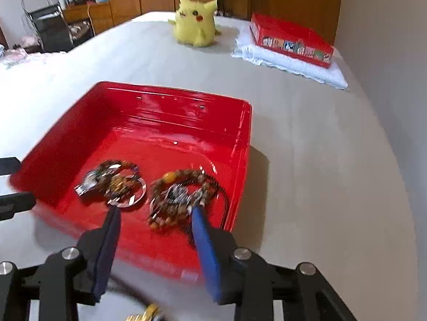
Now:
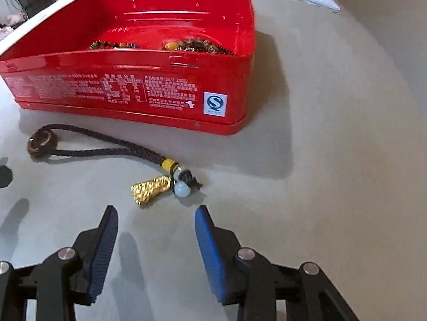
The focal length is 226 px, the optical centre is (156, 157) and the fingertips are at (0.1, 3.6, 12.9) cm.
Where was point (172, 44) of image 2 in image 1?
[171, 174]
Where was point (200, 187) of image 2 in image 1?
out of view
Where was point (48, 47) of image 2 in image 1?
[58, 156]
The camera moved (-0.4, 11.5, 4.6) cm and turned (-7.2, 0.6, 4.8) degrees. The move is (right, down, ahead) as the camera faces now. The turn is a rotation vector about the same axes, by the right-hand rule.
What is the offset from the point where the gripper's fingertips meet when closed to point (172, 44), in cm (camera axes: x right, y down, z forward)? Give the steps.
Same point in image 1: (171, 174)
Lens distortion: too large to triangulate
Depth ≈ 23.4 cm
Right of the camera ≈ 1.8 cm
Down from the camera ≈ -12.9 cm
From the fingertips = (right, down, depth) - fingertips = (1.8, -12.9, 23.4) - (0.1, 3.6, 12.9) = (1.7, -16.5, 10.5) cm
Would closing now pinch that exact spot? no
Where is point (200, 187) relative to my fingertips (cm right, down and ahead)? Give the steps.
Same point in image 1: out of view, so can't triangulate
Depth ≈ 13.9 cm
Right of the camera = (x - centre x) · depth / focal length = (200 - 156) · 13.9 / 226 = 2.7 cm
Down from the camera = (y - centre y) · depth / focal length = (187 - 157) · 13.9 / 226 = 1.8 cm
From the fingertips = (right, down, depth) - fingertips = (2.7, 1.8, 13.9) - (0.1, 3.6, 12.9) = (2.6, -1.8, 1.0) cm
Would closing now pinch that exact spot? maybe
